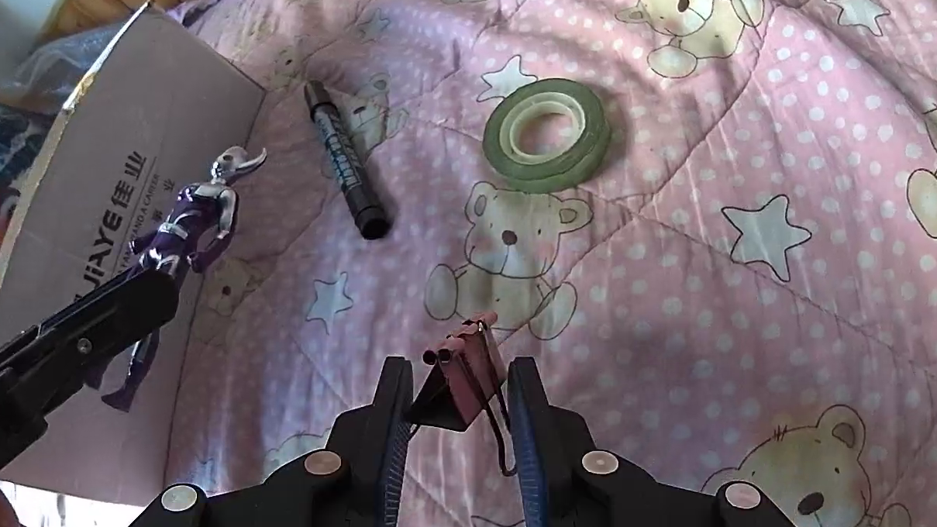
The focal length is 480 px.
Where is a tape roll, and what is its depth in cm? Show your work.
Pixel: (557, 96)
Edges: (485, 156), (605, 117)
Apparent size = √((605 − 485)² + (156 − 117)²) = 126 px
Physical size ≈ 4.8 cm
Distance from the camera = focal length × physical size / apparent size = 480 × 4.8 / 126 = 18.3 cm
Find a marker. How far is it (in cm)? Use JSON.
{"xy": [367, 211], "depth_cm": 20.3}
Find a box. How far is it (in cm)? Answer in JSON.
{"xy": [143, 127], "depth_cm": 23.8}
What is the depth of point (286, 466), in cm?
7.6
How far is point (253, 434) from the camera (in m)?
0.198
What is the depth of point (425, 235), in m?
0.192
